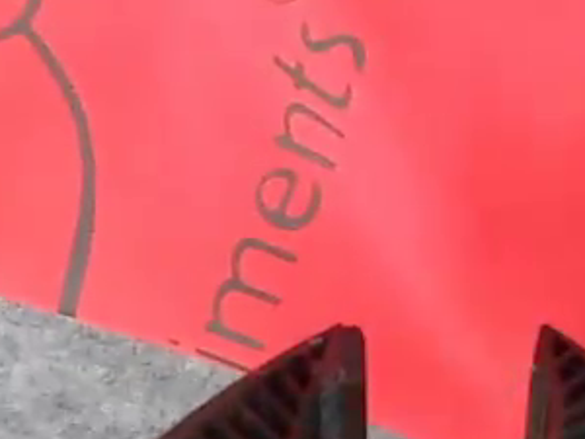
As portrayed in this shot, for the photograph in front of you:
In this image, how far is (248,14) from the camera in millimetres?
157

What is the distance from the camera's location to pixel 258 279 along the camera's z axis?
6.75 inches

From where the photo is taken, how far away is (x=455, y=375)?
174 mm

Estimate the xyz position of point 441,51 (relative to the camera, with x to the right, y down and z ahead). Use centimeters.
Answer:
(2.7, -3.0, 15.6)

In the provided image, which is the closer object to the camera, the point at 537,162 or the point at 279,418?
the point at 279,418

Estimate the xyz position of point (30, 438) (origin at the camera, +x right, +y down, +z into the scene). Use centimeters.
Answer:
(-5.4, 4.6, 19.5)

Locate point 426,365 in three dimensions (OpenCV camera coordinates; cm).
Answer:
(2.6, 2.9, 17.3)

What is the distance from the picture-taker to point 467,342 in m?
0.17

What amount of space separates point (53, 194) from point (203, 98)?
0.03 meters

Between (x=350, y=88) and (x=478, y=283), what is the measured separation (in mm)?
45

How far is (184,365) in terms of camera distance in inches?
7.44

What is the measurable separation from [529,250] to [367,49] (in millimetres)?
49

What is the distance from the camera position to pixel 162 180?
0.17m

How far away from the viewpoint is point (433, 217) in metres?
0.16

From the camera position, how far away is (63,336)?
7.42 inches

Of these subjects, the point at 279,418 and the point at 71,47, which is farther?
the point at 71,47

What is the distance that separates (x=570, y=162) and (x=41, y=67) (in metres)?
0.10

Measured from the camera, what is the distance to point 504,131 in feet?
0.52

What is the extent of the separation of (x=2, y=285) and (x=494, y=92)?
0.340 feet

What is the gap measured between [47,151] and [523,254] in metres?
0.09

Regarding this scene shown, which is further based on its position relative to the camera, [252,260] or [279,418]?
[252,260]
